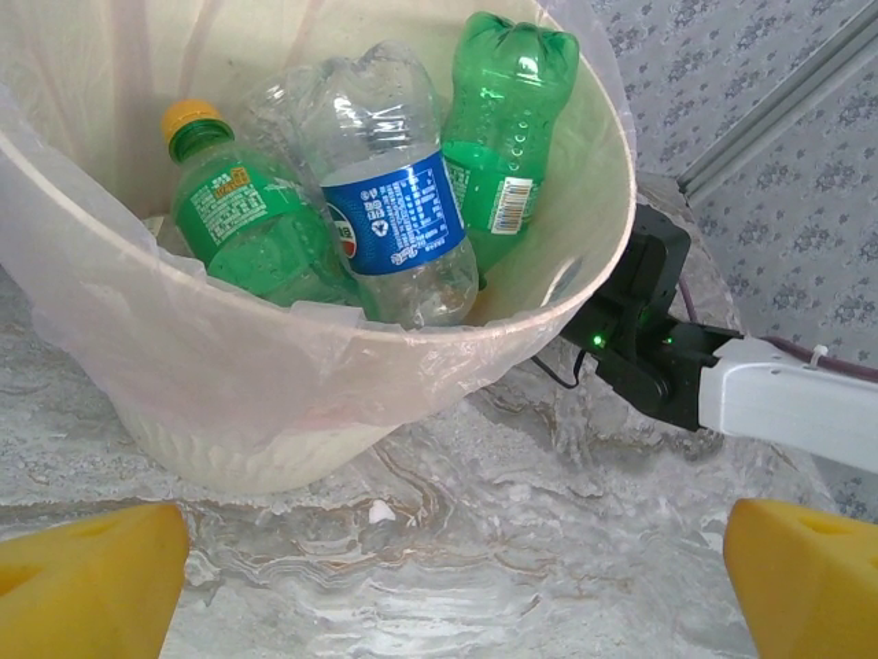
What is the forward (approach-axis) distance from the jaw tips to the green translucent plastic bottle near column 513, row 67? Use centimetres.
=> I'd say 21.3 centimetres.
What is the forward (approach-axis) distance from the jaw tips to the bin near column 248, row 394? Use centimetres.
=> I'd say 5.7 centimetres.
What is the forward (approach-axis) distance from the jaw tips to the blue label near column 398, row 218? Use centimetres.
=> I'd say 15.3 centimetres.
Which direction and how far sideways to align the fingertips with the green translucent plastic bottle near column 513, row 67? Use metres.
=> I'd say 0.028 metres right.
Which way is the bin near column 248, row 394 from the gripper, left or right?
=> Left, no doubt.
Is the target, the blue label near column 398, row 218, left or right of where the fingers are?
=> Left, judging by the image.
